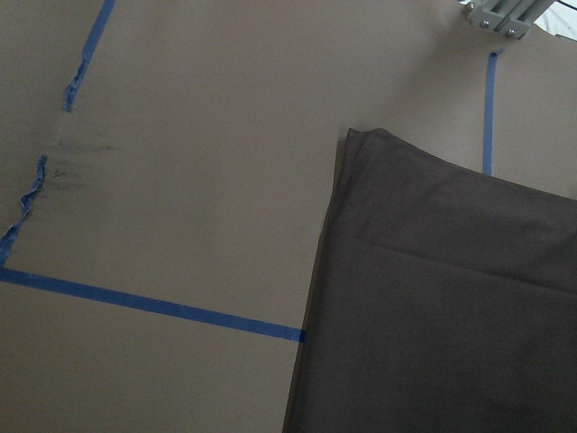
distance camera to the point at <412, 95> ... 43 cm
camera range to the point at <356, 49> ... 44 cm
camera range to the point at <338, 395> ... 33 cm
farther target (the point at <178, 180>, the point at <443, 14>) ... The point at <443, 14>
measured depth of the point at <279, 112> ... 40 cm
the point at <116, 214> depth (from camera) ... 34 cm
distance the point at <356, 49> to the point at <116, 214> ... 29 cm
